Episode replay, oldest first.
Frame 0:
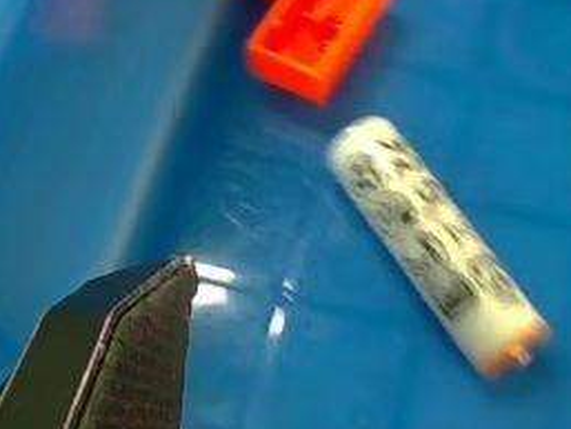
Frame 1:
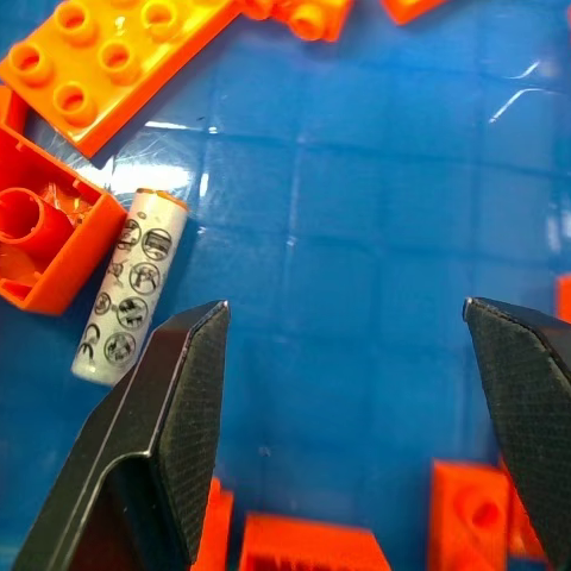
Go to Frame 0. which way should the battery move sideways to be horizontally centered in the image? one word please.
left
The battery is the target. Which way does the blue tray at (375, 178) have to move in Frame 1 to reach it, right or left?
left
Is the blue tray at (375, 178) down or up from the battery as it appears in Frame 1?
up
